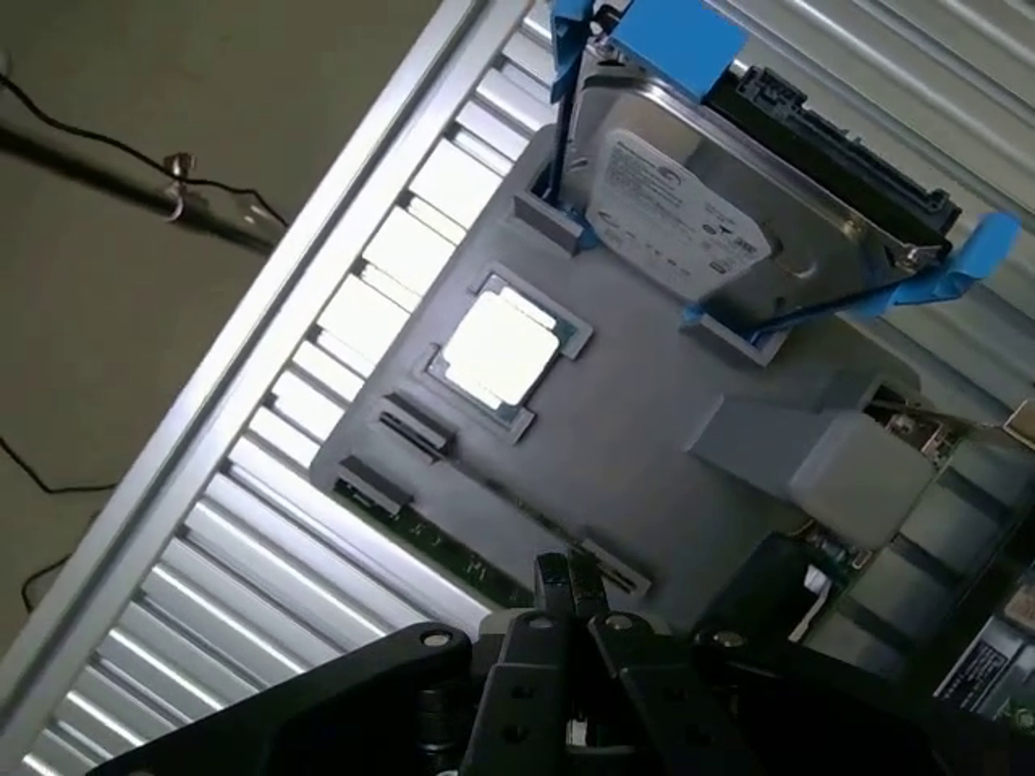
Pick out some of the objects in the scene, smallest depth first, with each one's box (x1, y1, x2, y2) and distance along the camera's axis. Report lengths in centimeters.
blue plastic bracket: [746, 212, 1022, 340], 13.6 cm
blue plastic bracket: [611, 0, 747, 102], 14.2 cm
blue plastic bracket: [551, 0, 594, 103], 15.2 cm
gray plastic block: [788, 412, 935, 550], 16.0 cm
silver hard drive: [561, 63, 957, 331], 16.9 cm
gray plastic block: [682, 315, 791, 367], 25.8 cm
gray plastic block: [514, 191, 585, 255], 26.7 cm
green circuit board: [336, 487, 532, 608], 28.8 cm

